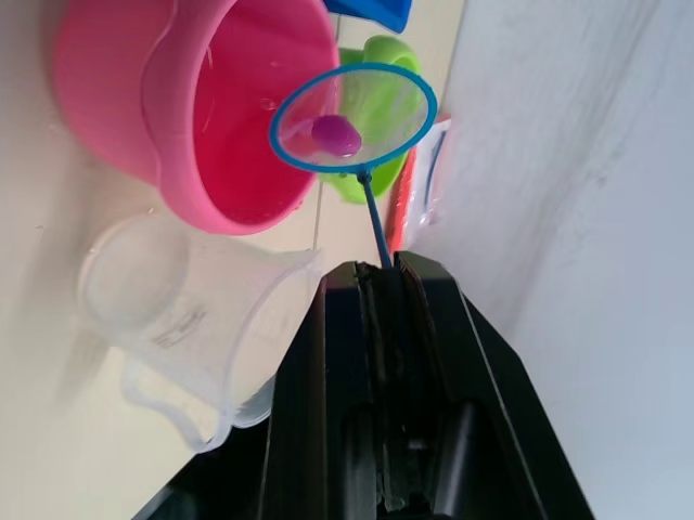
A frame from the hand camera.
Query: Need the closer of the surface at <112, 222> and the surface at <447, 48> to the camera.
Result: the surface at <112, 222>
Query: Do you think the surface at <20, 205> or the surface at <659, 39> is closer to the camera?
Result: the surface at <20, 205>
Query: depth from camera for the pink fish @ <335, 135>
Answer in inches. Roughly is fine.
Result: roughly 7 inches
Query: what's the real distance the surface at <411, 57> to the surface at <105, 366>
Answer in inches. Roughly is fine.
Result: roughly 12 inches
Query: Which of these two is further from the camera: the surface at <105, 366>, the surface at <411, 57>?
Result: the surface at <411, 57>
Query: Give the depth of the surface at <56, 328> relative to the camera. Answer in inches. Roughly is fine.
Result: roughly 9 inches
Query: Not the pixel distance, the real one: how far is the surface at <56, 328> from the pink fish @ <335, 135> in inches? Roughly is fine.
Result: roughly 7 inches
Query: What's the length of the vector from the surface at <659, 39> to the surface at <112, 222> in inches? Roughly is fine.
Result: roughly 27 inches
